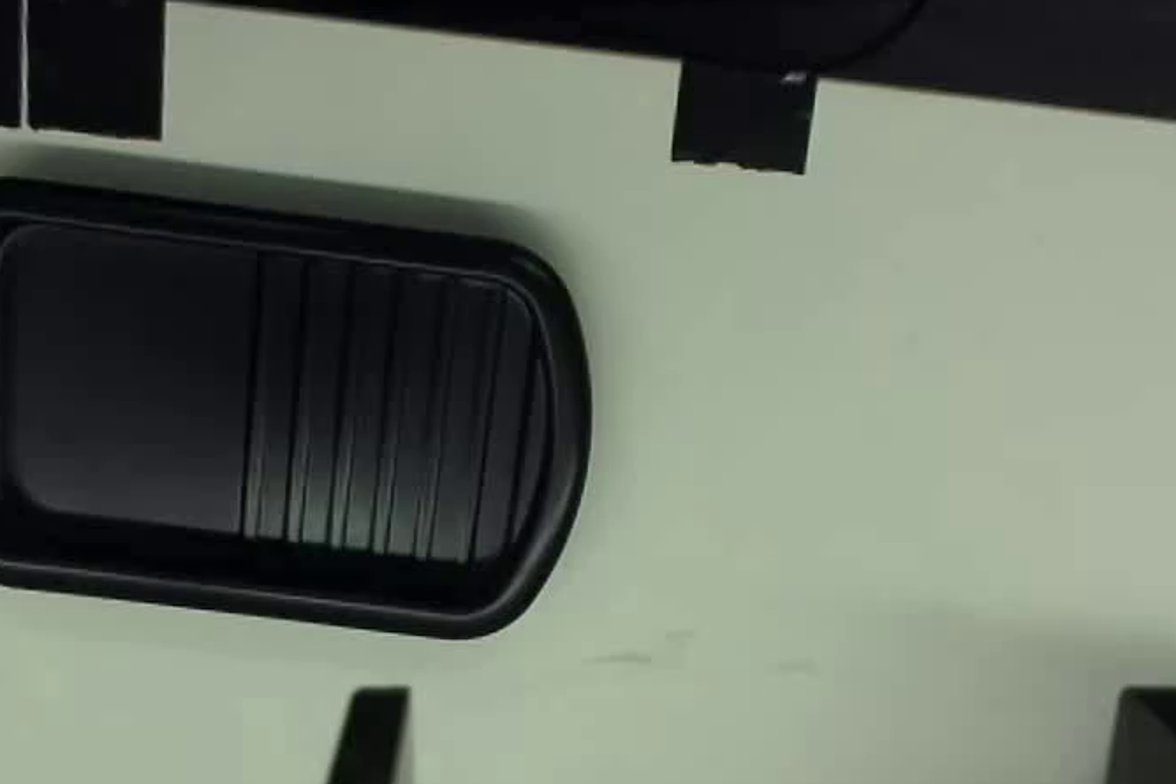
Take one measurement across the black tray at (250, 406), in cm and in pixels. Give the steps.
Physical size ≈ 15.4 cm
Opposite edges: (216, 608), (266, 213)
Size in pixels = √((266 − 216)² + (608 − 213)²) = 398 px
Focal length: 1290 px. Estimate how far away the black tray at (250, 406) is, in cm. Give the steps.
Distance = focal length × physical size / size in pixels = 1290 × 15.4 / 398 = 49.9 cm
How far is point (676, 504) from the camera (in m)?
0.52
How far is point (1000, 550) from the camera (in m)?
0.52
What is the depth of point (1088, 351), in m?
0.50
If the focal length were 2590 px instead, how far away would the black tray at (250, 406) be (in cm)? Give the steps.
Distance = focal length × physical size / size in pixels = 2590 × 15.4 / 398 = 100.2 cm
